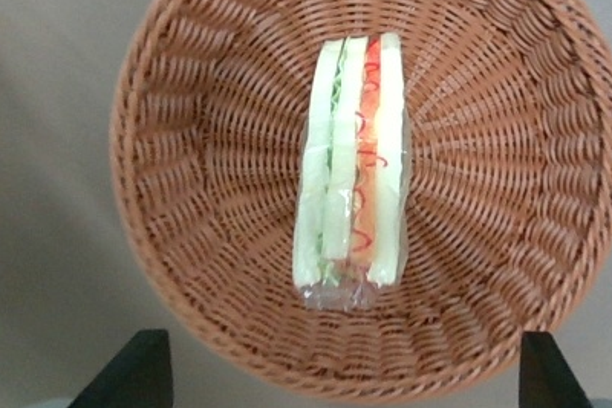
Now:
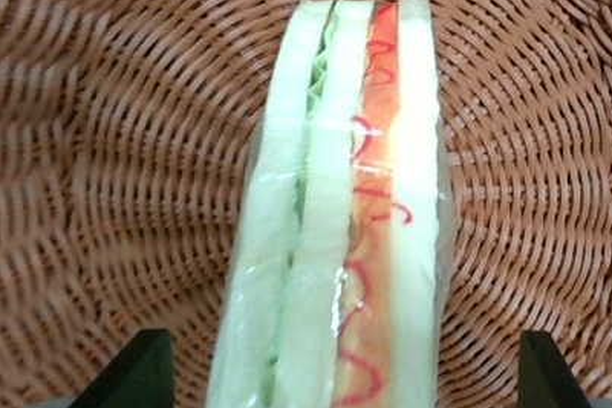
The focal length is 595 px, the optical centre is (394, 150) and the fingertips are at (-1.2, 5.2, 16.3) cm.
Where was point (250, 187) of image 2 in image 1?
[304, 155]
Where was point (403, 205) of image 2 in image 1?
[382, 157]
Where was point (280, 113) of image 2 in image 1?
[317, 113]
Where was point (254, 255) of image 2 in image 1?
[308, 188]
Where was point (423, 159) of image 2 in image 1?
[394, 132]
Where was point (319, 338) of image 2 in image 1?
[341, 223]
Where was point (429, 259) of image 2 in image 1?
[396, 184]
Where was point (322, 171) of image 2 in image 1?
[340, 144]
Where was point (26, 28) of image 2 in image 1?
[174, 76]
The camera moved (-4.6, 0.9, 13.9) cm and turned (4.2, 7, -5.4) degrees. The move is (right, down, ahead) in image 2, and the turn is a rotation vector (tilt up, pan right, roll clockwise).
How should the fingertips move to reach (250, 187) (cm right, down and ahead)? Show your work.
In image 1: (304, 155)
Lens distortion: small
Corrected for the turn = (304, 155) rotated by (-4.2, -7, 5.4) degrees = (225, 187)
Shift in x = 225 - 250 = -25 px
Pixels from centre = 225 - 394 = -169 px
Depth = (focal length × move right - pixels from centre × move ahead) / shift = (595 × (-4.6) - (-169) × 13.9) / (-25) = (-2737 - (-2349.1)) / (-25) = -387.9 / (-25) = 15.5 cm
Right of the camera = (x - centre x) × depth / focal length = (250 - 394) × 15.5 / 595 = -3.8 cm
Down from the camera = (y - centre y) × depth / focal length = (187 - 150) × 15.5 / 595 = 1.0 cm
Offset = (right, down, depth) - fingertips = (-3.8, 1.0, 15.5) - (-1.2, 5.2, 16.3) = (-2.6, -4.2, -0.8) cm
Between the fingers? no
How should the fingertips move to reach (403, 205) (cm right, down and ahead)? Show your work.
In image 1: (382, 157)
Lens distortion: small
Corrected for the turn = (382, 157) rotated by (-4.2, -7, 5.4) degrees = (306, 196)
Shift in x = 306 - 403 = -97 px
Pixels from centre = 306 - 394 = -88 px
Depth = (focal length × move right - pixels from centre × move ahead) / shift = (595 × (-4.6) - (-88) × 13.9) / (-97) = (-2737 - (-1223.2)) / (-97) = -1513.8 / (-97) = 15.6 cm
Right of the camera = (x - centre x) × depth / focal length = (403 - 394) × 15.6 / 595 = 0.2 cm
Down from the camera = (y - centre y) × depth / focal length = (205 - 150) × 15.6 / 595 = 1.4 cm
Offset = (right, down, depth) - fingertips = (0.2, 1.4, 15.6) - (-1.2, 5.2, 16.3) = (1.4, -3.8, -0.7) cm
Between the fingers? no
